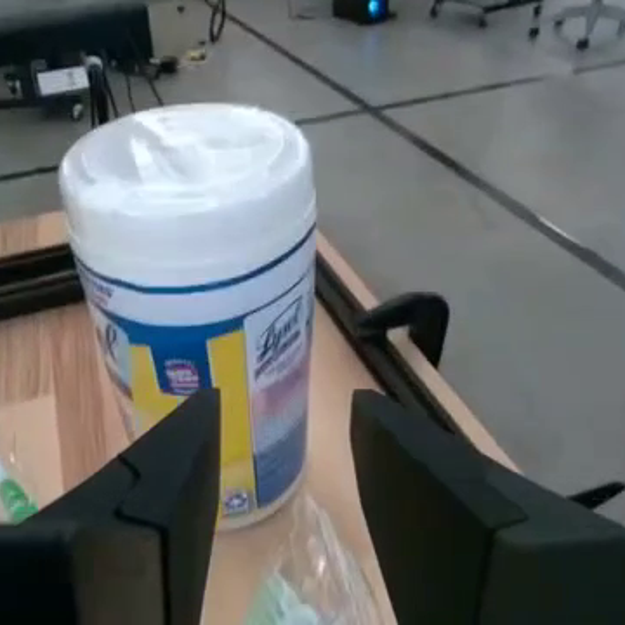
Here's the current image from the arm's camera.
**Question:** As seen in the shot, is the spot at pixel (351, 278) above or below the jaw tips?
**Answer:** Above

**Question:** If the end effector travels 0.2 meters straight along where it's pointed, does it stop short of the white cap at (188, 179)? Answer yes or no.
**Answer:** No

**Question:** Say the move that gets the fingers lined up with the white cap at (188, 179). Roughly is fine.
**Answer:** Left: 0.03 meters; up: 0.03 meters

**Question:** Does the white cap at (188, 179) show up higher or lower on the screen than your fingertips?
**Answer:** Higher

